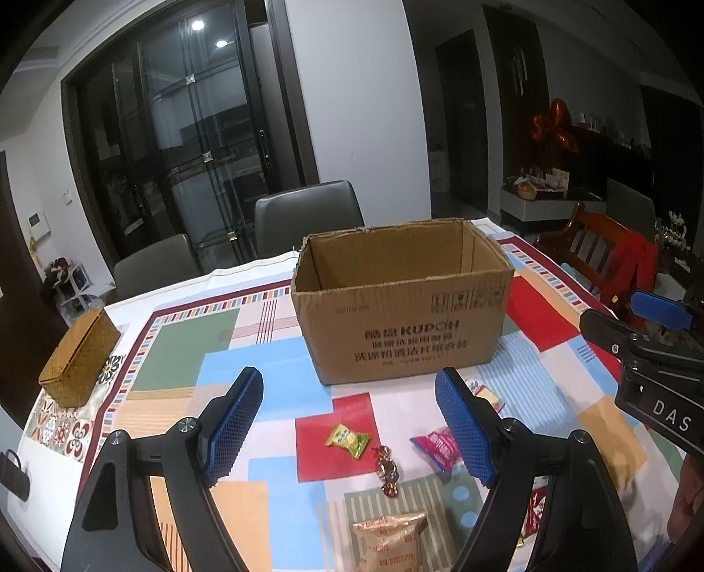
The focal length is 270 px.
The table @ <185, 308> is how far from the small green-and-yellow wrapped candy @ <347, 440>?
1: 878 mm
2: 522 mm
2
Quick one: how much further out is the small green-and-yellow wrapped candy @ <347, 440> than the dark twisted-foil sweet @ <387, 471>?
1: 28 mm
2: 42 mm
3: 19 mm
4: 62 mm
2
What is the distance between the camera and the open brown cardboard box @ <403, 317>?
1: 427 mm
2: 268 mm
2
